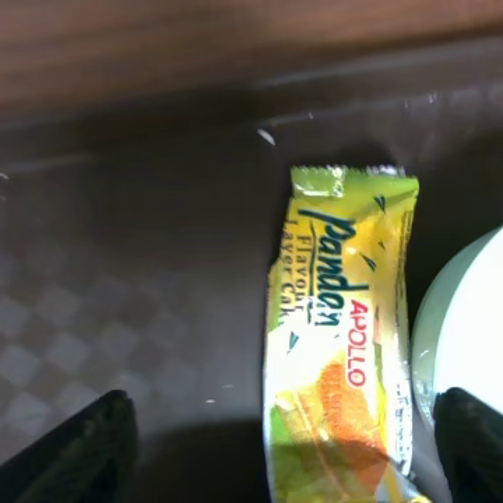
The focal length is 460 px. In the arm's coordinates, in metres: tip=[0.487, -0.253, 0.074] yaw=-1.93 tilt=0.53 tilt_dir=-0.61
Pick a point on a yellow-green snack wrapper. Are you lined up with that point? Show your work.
Yellow-green snack wrapper: pixel (338, 391)
Spot straight below the gripper: (247, 353)
Gap right in the image ≈ 0.031 m
Gap up in the image ≈ -0.012 m
Image right, in the arm's axes = (cos(yaw), sin(yaw)) = (cos(-1.93), sin(-1.93)) = (-0.352, -0.936)
Image up, in the arm's axes = (-sin(yaw), cos(yaw)) = (0.936, -0.352)
Move = gap right × image right + gap up × image up = 0.031 × (-0.352, -0.936) + (-0.012) × (0.936, -0.352) = (-0.022, -0.025) m
Target = tip + move = (0.487, -0.253) + (-0.022, -0.025) = (0.465, -0.278) m
Length of the move = √((-0.022)² + (-0.025)²) = 0.033 m
Lined up (within 0.02 m)? 0.033 ≥ 0.02, so no
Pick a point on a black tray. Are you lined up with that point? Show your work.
Black tray: pixel (56, 239)
Spot straight below the gripper: (247, 353)
Gap right in the image ≈ -0.070 m
Gap up in the image ≈ 0.041 m
Image right, in the arm's axes = (cos(yaw), sin(yaw)) = (cos(-1.93), sin(-1.93)) = (-0.352, -0.936)
Image up, in the arm's axes = (-sin(yaw), cos(yaw)) = (0.936, -0.352)
Move = gap right × image right + gap up × image up = -0.070 × (-0.352, -0.936) + 0.041 × (0.936, -0.352) = (0.063, 0.051) m
Target = tip + move = (0.487, -0.253) + (0.063, 0.051) = (0.550, -0.202) m
Length of the move = √(0.063² + 0.051²) = 0.081 m
Lined up (within 0.02 m)? 0.081 ≥ 0.02, so no
